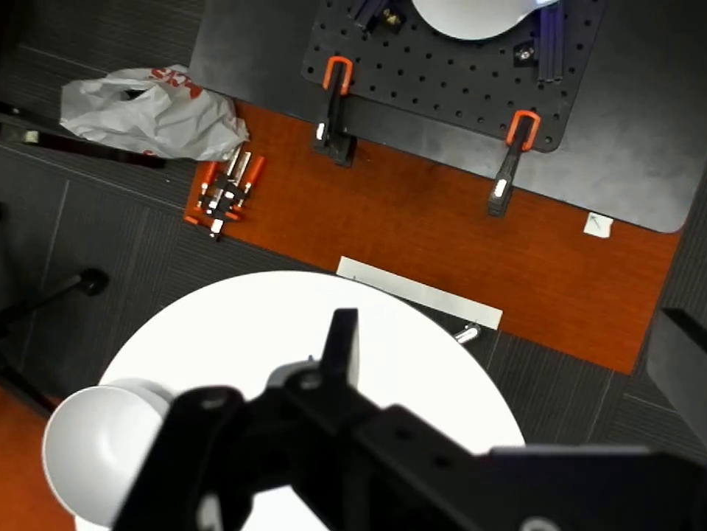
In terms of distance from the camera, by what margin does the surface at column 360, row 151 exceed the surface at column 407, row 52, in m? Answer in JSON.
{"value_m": 0.849}
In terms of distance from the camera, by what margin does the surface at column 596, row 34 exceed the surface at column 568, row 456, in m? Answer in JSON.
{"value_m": 0.482}
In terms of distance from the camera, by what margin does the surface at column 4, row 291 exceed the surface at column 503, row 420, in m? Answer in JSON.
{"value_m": 1.160}
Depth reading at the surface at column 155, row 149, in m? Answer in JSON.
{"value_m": 1.409}
